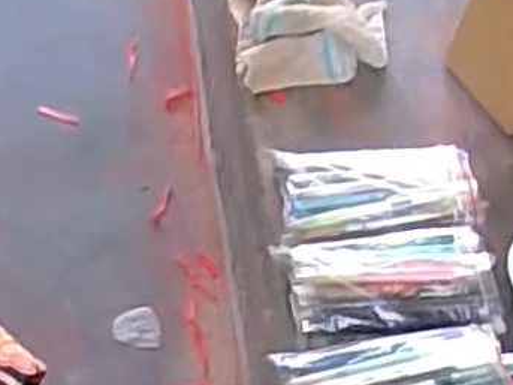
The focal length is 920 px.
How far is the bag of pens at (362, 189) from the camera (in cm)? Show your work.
Endpoints: (280, 197), (473, 174)
True size ≈ 16.4 cm
Size in pixels = √((473 − 280)² + (197 − 174)²) = 194 px
Depth = focal length × true size / size in pixels = 920 × 16.4 / 194 = 77.8 cm
